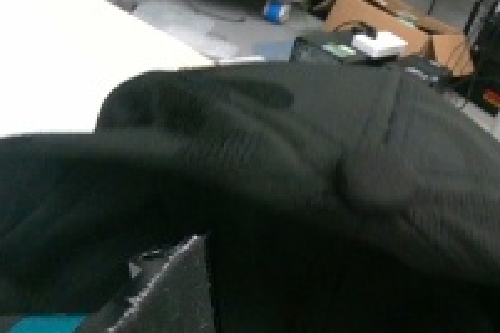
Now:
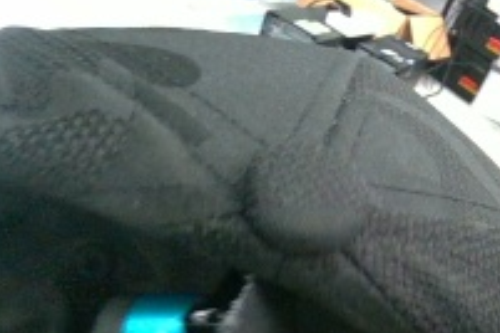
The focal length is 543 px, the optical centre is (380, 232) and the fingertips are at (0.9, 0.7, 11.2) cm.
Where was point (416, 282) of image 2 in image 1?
[450, 233]
